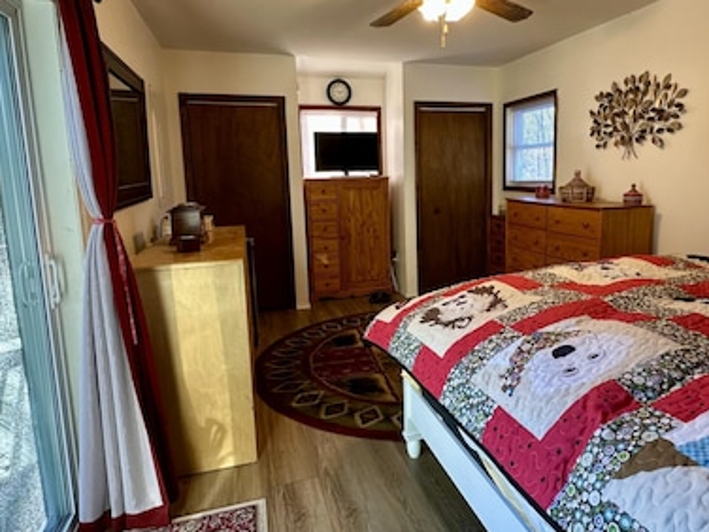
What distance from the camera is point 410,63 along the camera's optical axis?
14.9 ft

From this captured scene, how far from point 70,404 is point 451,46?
359cm

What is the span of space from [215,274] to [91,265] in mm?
527

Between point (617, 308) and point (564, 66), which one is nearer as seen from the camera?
point (617, 308)

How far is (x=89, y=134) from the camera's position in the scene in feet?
5.68

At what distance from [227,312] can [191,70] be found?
2907 mm

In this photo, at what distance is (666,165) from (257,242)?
137 inches

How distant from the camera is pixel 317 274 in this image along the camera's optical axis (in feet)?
16.4

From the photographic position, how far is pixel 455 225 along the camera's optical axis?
5.02 metres

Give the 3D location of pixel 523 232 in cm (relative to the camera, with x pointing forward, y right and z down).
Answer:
(396, 143, -29)

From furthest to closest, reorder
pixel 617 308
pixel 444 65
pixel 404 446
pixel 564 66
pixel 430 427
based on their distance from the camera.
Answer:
1. pixel 444 65
2. pixel 564 66
3. pixel 404 446
4. pixel 430 427
5. pixel 617 308

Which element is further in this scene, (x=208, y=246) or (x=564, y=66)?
(x=564, y=66)

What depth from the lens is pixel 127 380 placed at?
191 cm

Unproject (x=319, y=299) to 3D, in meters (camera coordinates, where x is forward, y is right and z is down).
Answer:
(5.08, -0.31, 0.31)

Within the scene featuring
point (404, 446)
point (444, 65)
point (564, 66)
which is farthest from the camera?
point (444, 65)

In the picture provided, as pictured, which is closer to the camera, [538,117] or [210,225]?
[210,225]

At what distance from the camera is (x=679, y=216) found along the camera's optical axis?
2.92m

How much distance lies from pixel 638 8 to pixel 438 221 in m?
2.56

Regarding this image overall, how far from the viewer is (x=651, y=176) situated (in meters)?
3.08

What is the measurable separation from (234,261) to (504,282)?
118cm

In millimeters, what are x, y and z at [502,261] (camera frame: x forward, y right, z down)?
(4729, 1486, -60)

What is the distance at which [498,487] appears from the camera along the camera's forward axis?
4.65 feet

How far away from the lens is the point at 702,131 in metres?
2.68
